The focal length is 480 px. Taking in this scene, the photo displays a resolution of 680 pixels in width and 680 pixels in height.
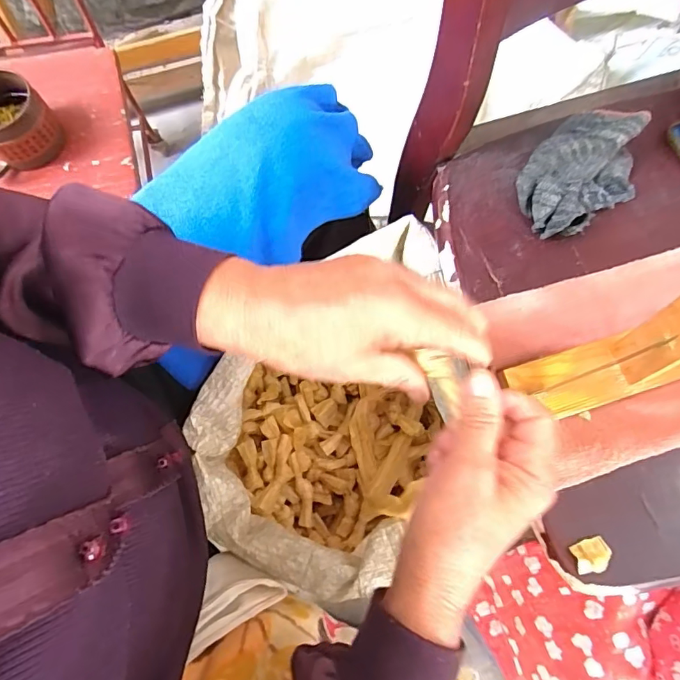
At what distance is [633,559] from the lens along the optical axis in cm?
33.8

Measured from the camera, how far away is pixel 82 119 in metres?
0.689

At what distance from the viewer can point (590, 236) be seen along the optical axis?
1.372 ft

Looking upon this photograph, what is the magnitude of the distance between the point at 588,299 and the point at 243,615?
369 millimetres

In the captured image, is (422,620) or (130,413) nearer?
(422,620)

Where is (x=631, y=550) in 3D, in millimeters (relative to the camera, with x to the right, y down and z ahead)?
(204, 148, 339)

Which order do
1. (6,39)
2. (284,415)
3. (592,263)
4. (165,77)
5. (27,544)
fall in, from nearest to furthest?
(27,544)
(592,263)
(284,415)
(6,39)
(165,77)

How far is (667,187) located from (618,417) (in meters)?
0.235

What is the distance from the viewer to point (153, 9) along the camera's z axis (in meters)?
1.053

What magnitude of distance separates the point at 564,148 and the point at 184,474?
1.307 feet

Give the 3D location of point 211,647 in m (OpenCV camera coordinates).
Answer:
(-0.093, 0.221, 0.347)

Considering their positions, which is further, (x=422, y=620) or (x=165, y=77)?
(x=165, y=77)

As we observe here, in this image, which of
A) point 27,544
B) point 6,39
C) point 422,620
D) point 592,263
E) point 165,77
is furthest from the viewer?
point 165,77

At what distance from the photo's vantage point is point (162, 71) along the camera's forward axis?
0.937m

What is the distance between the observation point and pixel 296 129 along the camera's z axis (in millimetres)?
420

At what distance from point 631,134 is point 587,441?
0.264 meters

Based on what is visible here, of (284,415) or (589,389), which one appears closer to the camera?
(589,389)

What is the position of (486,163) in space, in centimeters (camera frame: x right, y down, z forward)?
(13.7, -16.5, 45.0)

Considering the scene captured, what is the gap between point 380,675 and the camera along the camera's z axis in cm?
24.2

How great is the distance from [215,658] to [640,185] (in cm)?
52.5

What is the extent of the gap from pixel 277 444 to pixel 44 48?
0.687 meters

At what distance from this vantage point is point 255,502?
0.489m

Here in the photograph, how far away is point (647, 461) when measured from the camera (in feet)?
1.173
